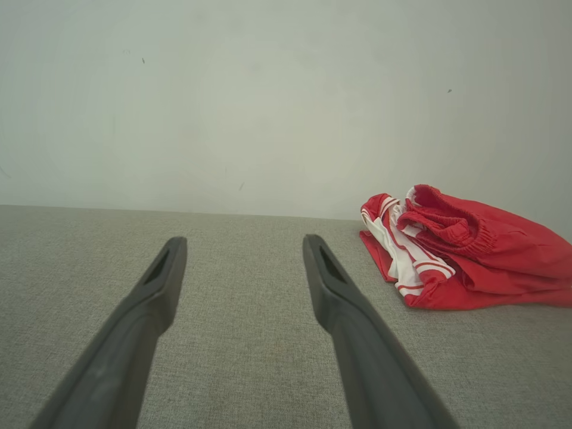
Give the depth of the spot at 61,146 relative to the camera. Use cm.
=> 58.1cm.
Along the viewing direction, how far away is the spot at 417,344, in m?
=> 0.246m.
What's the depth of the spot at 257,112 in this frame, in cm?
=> 56.8cm.
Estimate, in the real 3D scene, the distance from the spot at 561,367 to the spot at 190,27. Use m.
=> 0.659m.
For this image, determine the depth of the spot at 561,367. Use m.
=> 0.236m.
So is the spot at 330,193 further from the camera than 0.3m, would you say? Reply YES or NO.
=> YES.
